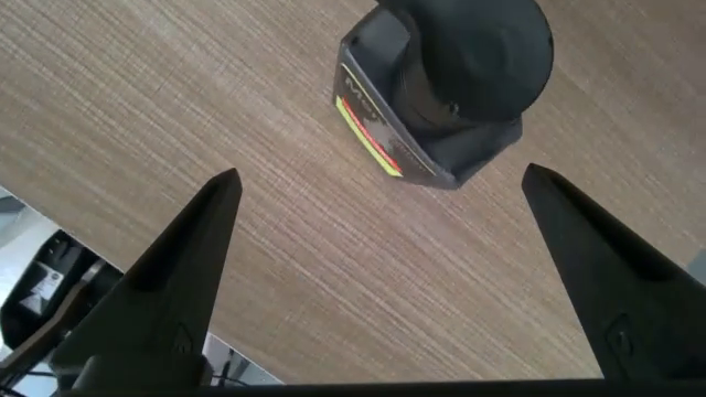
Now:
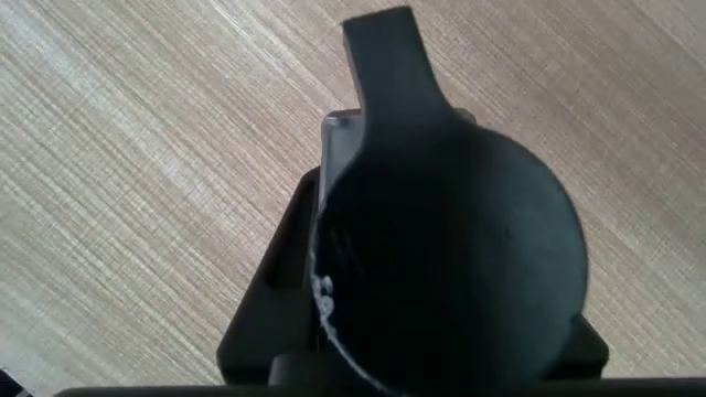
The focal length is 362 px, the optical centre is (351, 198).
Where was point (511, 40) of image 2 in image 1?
out of view
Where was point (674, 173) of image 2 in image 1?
[627, 16]
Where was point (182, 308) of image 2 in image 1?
[190, 157]
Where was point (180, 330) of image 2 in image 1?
[190, 176]
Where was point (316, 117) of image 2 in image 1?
out of view
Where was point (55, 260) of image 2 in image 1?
[72, 121]
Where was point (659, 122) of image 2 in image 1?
out of view
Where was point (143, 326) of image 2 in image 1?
[158, 175]
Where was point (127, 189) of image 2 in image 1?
[127, 53]
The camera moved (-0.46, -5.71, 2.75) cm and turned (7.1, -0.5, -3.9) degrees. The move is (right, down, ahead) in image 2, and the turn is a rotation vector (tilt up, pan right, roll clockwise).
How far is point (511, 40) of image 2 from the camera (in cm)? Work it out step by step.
In image 1: out of view, so can't triangulate
Depth ~ 19.8 cm
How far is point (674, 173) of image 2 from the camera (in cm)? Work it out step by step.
In image 1: (627, 16)
Lens distortion: small
With the camera's turn undone = (627, 16) rotated by (-7.1, 0.5, 3.9) degrees = (628, 86)
Disparity in y = 86 - 173 = -87 px
Pixels from centre = 86 - 198 = -112 px
Depth = (focal length * move down - pixels from centre * move ahead) / disparity = (362 * (-5.71) - (-112) * 2.75) / (-87) = (-2067.02 - (-308)) / (-87) = -1759.02 / (-87) = 20.2 cm
